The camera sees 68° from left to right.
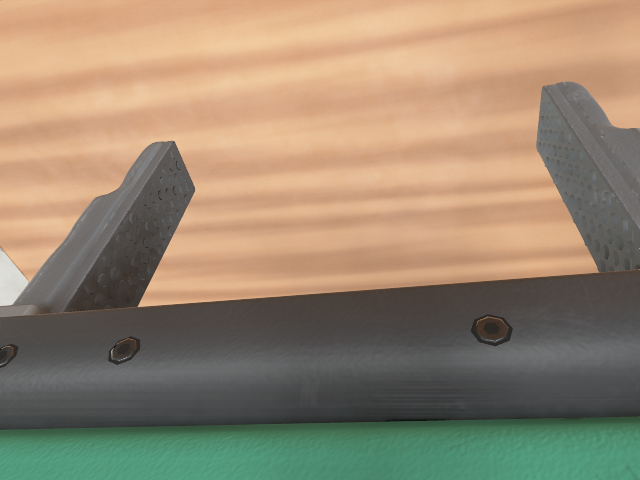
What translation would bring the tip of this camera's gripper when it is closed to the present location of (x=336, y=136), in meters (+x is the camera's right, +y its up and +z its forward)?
(0.007, 0.069, 0.308)

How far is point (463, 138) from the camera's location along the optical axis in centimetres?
44.7

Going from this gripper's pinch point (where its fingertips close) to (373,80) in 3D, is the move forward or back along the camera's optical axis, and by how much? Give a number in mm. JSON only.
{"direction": "forward", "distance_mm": 269}

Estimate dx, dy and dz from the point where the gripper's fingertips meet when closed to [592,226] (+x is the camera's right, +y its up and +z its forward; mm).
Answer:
(50, -27, -45)

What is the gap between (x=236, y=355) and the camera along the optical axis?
0.208ft

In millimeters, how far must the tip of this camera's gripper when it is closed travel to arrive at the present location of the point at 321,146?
322

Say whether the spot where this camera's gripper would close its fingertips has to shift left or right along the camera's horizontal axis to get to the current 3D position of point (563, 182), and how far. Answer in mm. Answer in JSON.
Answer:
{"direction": "right", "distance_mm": 53}

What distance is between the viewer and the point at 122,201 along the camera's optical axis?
0.129 metres

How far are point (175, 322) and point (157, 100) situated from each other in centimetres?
42.6

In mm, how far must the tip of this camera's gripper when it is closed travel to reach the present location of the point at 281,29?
290

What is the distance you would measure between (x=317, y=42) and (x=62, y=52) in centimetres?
23.0

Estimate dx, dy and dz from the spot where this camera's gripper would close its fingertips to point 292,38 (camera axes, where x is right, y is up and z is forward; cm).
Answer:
(-3.2, 14.0, 25.2)

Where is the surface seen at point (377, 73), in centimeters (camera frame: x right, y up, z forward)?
(5.0, 14.5, 41.4)

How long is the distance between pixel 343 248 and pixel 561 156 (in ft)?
1.415

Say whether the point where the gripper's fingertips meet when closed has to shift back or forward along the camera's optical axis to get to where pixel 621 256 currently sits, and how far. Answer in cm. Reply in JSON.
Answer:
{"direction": "back", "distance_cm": 5.8}

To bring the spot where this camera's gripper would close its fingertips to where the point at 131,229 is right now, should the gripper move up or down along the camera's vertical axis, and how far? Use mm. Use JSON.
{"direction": "down", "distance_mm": 28}

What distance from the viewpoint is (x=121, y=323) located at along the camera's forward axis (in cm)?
7.3

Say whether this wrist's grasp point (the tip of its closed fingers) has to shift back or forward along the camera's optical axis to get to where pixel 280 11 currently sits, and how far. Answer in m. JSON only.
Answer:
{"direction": "forward", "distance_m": 0.239}

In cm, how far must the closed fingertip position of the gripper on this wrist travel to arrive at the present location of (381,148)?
32.1

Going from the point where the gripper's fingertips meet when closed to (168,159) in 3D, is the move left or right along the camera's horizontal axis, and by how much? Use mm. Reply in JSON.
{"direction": "left", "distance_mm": 57}
